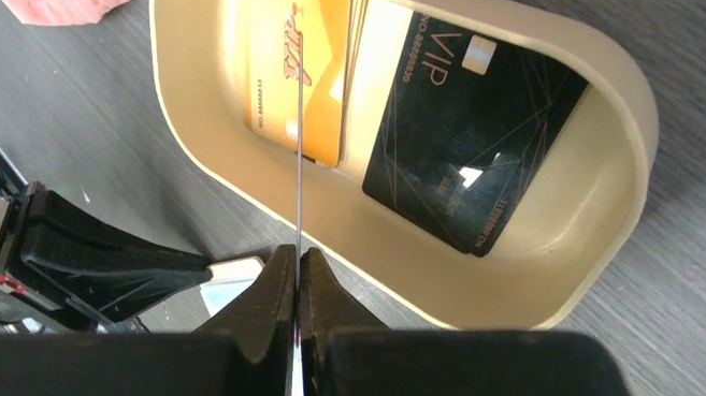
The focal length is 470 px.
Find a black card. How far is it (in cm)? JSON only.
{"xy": [484, 99], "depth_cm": 15.8}
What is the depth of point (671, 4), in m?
0.122
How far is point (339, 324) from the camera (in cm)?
8.1
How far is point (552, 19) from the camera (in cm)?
12.4
